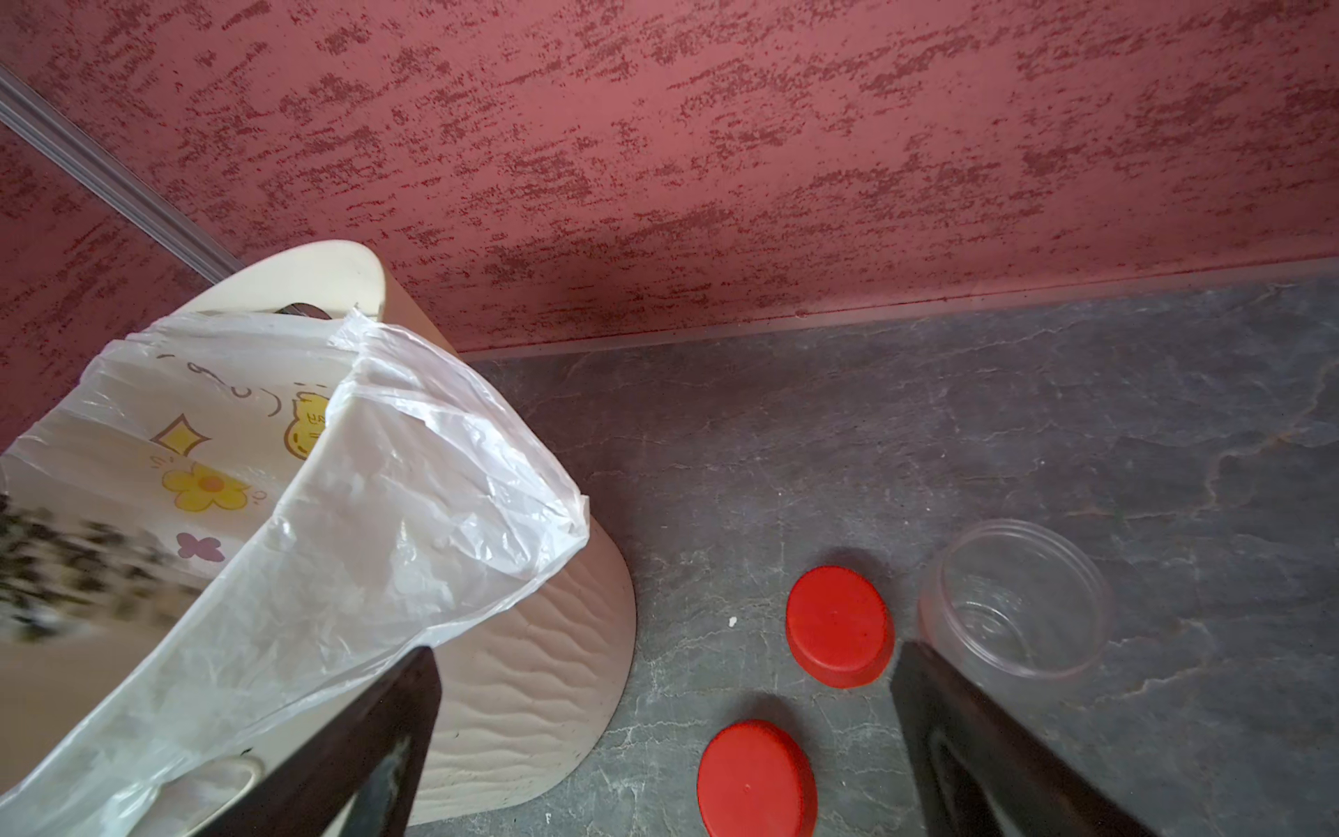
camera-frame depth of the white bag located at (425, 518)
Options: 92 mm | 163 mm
163 mm

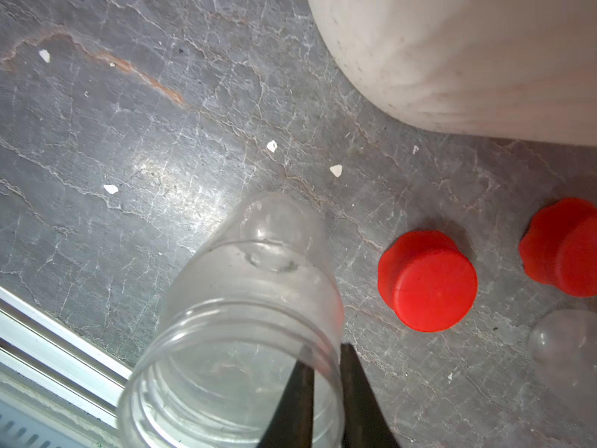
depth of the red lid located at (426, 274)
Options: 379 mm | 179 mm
179 mm

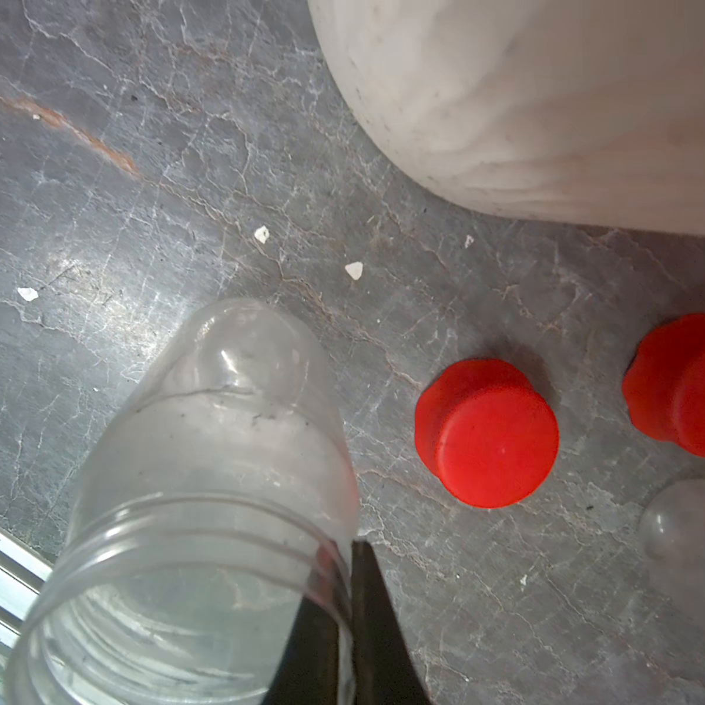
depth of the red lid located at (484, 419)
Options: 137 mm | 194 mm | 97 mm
194 mm

